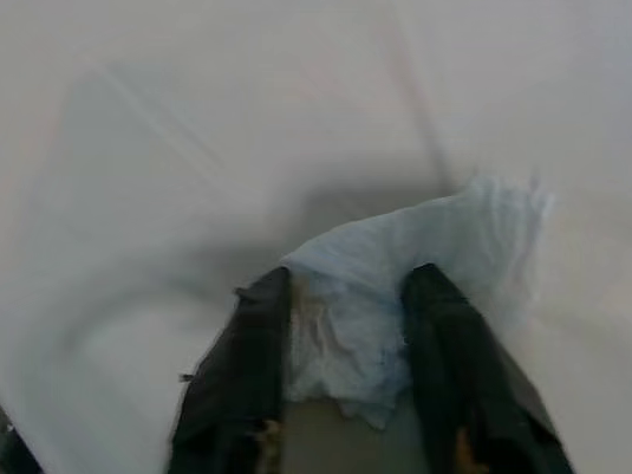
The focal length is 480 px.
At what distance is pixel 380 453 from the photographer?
3.44 inches

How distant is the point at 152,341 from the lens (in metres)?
0.107

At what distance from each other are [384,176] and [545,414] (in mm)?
58

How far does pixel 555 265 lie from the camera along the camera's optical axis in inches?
3.88

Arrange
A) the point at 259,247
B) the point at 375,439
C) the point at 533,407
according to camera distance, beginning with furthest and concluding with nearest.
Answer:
the point at 259,247 > the point at 375,439 > the point at 533,407

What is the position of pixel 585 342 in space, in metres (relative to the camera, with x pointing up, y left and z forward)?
(-0.021, -0.054, 0.099)

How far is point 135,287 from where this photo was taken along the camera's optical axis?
11.0 cm

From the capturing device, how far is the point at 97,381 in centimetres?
10.5

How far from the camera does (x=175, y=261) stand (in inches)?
4.38

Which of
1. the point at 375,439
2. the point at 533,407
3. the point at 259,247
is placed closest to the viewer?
the point at 533,407

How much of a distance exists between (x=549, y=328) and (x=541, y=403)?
34mm

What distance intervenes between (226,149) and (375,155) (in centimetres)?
3.5

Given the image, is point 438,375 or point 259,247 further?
point 259,247

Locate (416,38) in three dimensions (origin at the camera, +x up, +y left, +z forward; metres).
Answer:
(0.044, -0.022, 0.106)

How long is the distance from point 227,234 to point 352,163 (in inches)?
1.30

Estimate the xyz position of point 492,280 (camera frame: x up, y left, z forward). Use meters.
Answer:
(-0.009, -0.034, 0.095)

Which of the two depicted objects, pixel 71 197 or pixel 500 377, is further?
pixel 71 197

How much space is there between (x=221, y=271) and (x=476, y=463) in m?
0.068

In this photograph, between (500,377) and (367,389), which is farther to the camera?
(367,389)

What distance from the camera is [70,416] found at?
0.106 m

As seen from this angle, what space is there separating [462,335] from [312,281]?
32 millimetres

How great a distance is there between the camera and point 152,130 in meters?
0.117

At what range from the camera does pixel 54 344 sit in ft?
0.359
